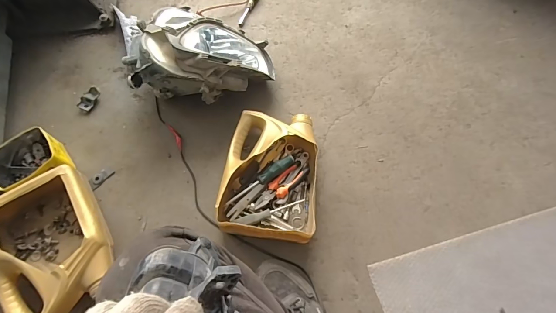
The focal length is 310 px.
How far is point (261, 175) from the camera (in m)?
0.685
